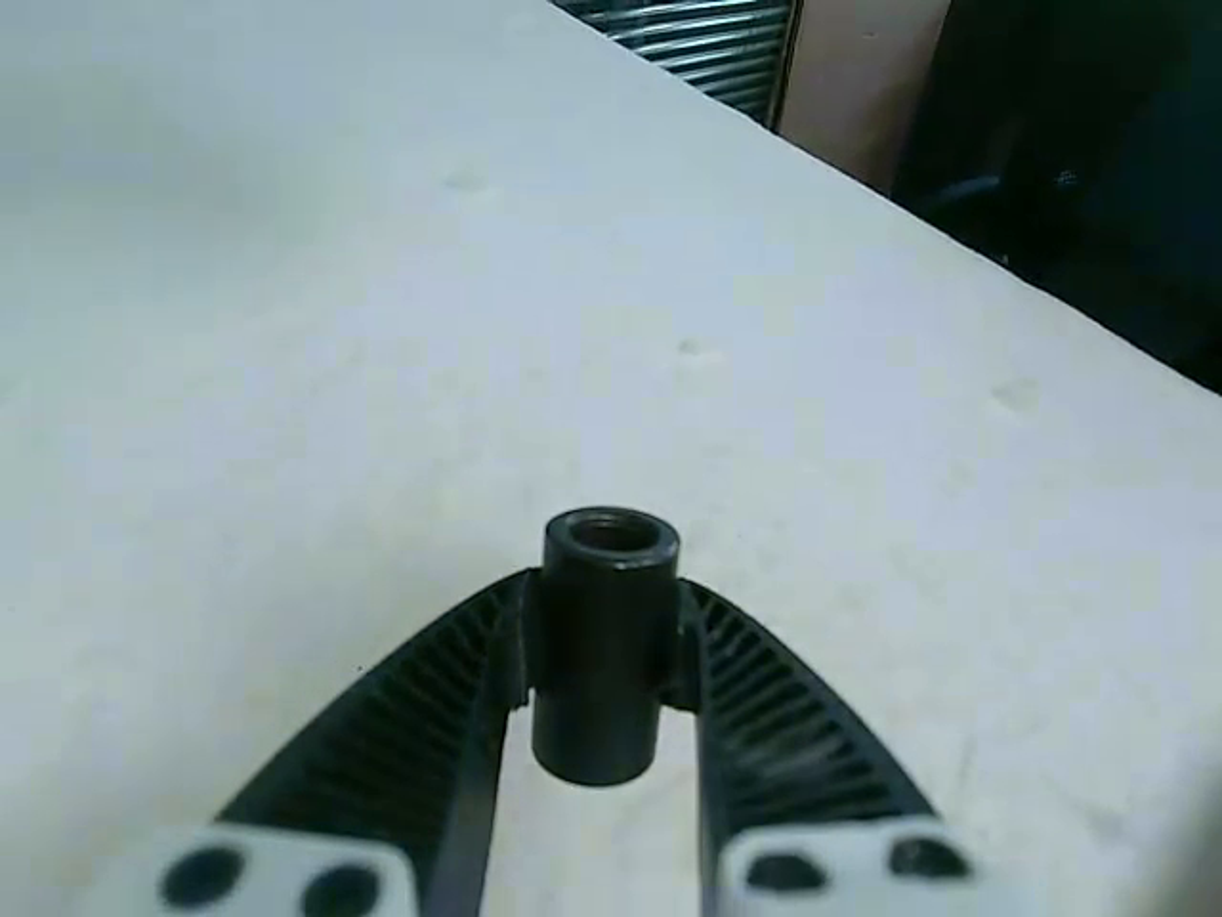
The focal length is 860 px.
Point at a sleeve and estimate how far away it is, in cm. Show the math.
Location: (608, 652)
Endpoints: (581, 784), (618, 507)
Size in the image = √((618 - 581)² + (784 - 507)²) = 279 px
Real size ≈ 4.3 cm
Depth = focal length · real size / size in the image = 860 · 4.3 / 279 = 13.3 cm
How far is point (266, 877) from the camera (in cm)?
7.2
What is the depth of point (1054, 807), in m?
0.23
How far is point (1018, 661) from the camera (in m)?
0.27
